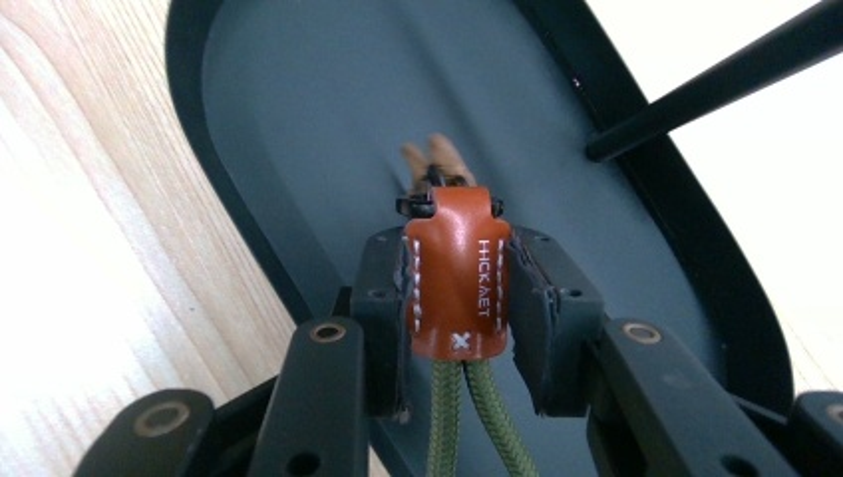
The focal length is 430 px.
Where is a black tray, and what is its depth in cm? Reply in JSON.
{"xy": [315, 82], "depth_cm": 18.2}
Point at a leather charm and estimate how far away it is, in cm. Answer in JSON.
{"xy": [458, 269], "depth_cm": 8.3}
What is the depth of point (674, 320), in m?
0.188
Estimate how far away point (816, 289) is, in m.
0.199
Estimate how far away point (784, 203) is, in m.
0.200
